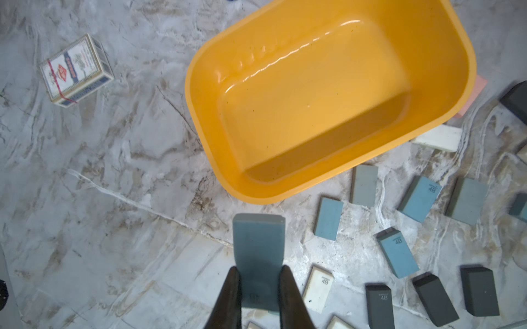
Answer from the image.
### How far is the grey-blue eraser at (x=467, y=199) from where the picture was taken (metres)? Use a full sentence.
The grey-blue eraser at (x=467, y=199) appears at a camera distance of 0.199 m.

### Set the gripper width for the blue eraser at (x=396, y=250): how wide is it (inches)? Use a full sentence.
The width of the blue eraser at (x=396, y=250) is 1.1 in.

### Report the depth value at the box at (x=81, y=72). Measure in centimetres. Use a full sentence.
The box at (x=81, y=72) has a depth from the camera of 24.9 cm.

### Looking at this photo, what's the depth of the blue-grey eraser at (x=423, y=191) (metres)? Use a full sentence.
The blue-grey eraser at (x=423, y=191) is at a depth of 0.204 m.

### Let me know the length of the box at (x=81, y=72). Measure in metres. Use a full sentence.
The physical length of the box at (x=81, y=72) comes to roughly 0.090 m.

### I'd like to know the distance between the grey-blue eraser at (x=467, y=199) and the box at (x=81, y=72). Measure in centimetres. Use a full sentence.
The real-world distance between the grey-blue eraser at (x=467, y=199) and the box at (x=81, y=72) is approximately 49.1 cm.

